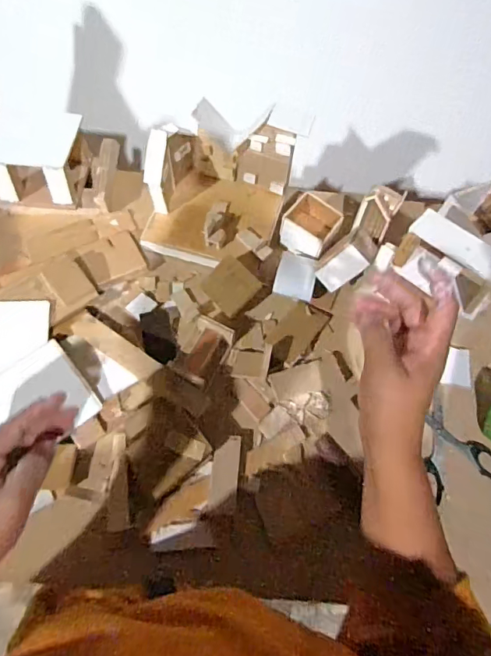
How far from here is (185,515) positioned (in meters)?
0.53

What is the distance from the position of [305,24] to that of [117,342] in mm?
765

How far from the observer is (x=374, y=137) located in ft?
3.26

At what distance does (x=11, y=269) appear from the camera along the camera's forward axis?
61.2 cm

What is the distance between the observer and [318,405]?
0.58m

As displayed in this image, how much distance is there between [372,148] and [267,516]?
81.7cm

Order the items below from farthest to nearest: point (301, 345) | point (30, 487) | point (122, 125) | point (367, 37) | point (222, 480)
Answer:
point (122, 125) > point (367, 37) > point (301, 345) > point (222, 480) > point (30, 487)

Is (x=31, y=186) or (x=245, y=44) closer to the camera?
(x=31, y=186)

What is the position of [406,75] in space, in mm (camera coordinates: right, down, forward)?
(347, -546, 920)

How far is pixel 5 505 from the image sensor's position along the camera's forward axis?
37.4cm

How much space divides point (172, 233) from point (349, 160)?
0.57 meters

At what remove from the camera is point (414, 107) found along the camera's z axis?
96.3 centimetres

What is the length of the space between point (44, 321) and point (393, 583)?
0.45m

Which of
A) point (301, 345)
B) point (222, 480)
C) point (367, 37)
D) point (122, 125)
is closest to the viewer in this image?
point (222, 480)

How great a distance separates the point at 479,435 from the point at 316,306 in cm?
24.8

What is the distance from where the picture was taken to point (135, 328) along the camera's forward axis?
0.60m

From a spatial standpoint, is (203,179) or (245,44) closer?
(203,179)

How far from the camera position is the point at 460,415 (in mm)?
580

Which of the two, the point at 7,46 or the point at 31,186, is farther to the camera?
the point at 7,46

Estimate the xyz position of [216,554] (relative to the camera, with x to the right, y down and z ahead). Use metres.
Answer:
(-0.027, 0.220, 0.509)

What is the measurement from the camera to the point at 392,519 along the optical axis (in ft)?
1.21

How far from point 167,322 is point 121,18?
0.68 m

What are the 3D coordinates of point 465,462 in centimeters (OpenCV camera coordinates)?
(26.0, 15.3, 56.4)
